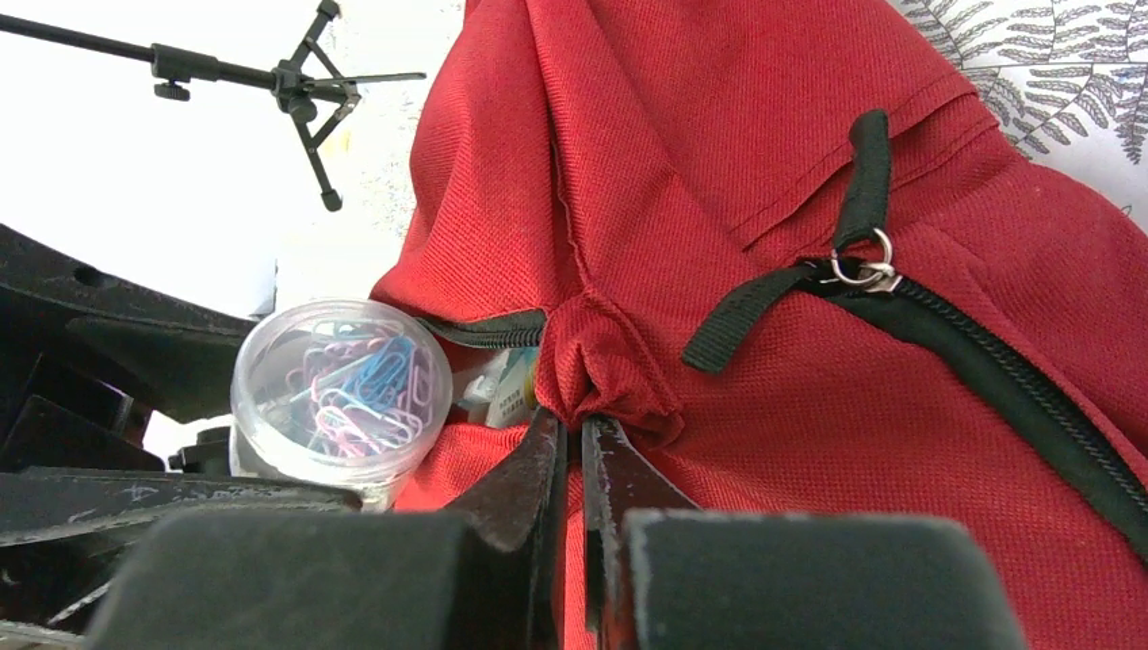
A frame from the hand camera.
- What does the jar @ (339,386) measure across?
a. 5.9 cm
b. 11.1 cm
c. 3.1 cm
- a
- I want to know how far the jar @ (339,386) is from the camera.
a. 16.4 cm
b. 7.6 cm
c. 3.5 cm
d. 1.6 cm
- a
